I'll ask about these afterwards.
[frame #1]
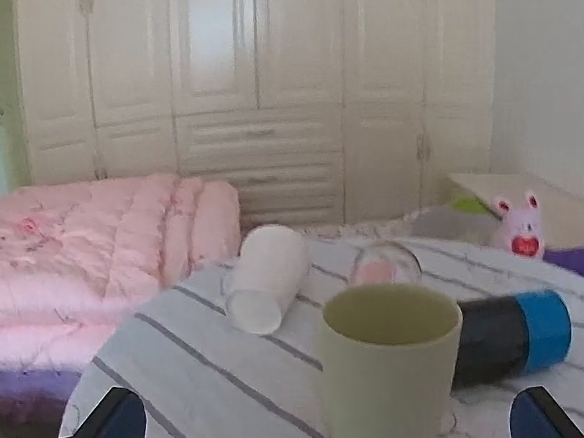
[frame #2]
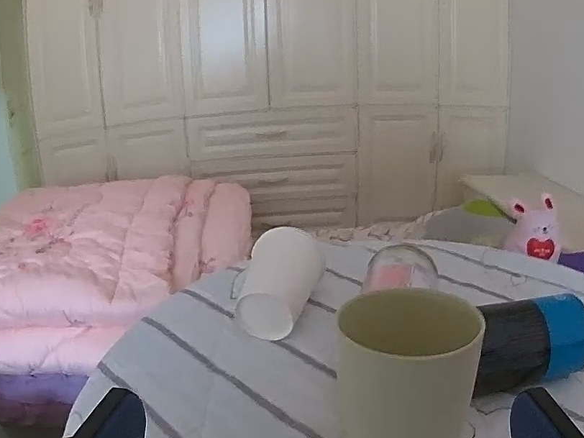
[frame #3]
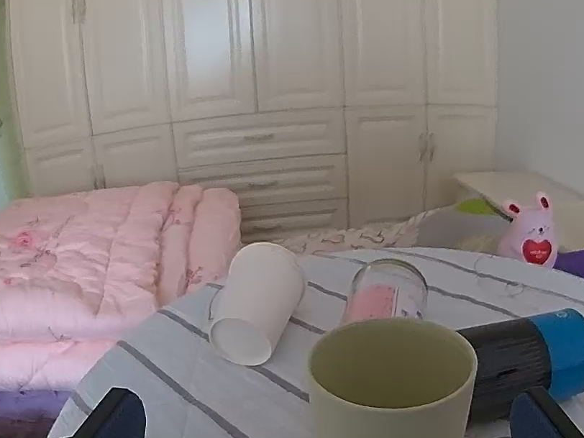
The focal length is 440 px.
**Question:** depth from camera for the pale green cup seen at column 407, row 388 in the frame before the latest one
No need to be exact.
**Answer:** About 198 mm

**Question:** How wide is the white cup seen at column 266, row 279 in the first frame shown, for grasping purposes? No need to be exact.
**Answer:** About 63 mm

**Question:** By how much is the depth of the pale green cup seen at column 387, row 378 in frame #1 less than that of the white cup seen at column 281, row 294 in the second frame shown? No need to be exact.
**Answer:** 149 mm

